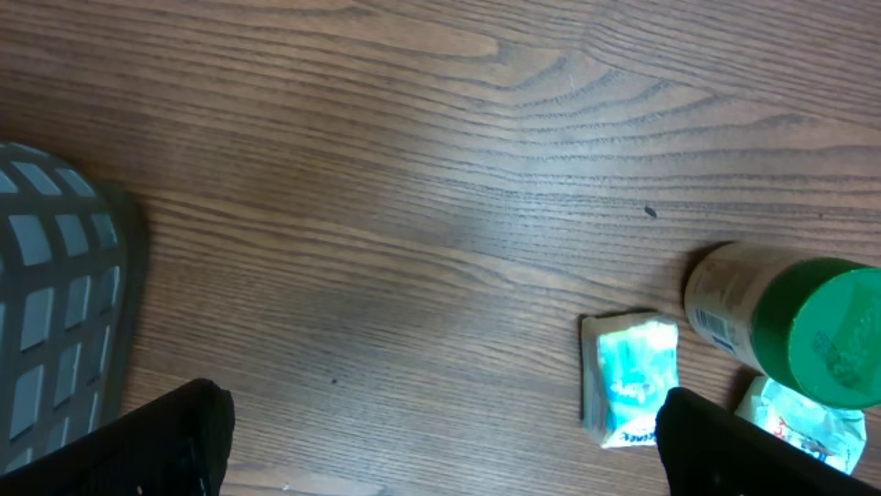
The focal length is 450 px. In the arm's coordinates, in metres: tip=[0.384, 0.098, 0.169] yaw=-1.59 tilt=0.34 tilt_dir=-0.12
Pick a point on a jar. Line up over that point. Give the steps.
Jar: pixel (781, 302)
Going straight down, the gripper lands at: (430, 270)
Error right in the image ≈ 0.158 m
Error up in the image ≈ -0.001 m
Image right, in the arm's axes = (cos(yaw), sin(yaw)) = (cos(-1.59), sin(-1.59)) = (-0.019, -1.000)
Image up, in the arm's axes = (-sin(yaw), cos(yaw)) = (1.000, -0.019)
Move = error right × image right + error up × image up = 0.158 × (-0.019, -1.000) + (-0.001) × (1.000, -0.019) = (-0.004, -0.158) m
Goal = tip + move = (0.384, 0.098) + (-0.004, -0.158) = (0.380, -0.060) m
Length of the move = √((-0.004)² + (-0.158)²) = 0.158 m
Already lined up (within 0.02 m)? 0.158 ≥ 0.02, so no
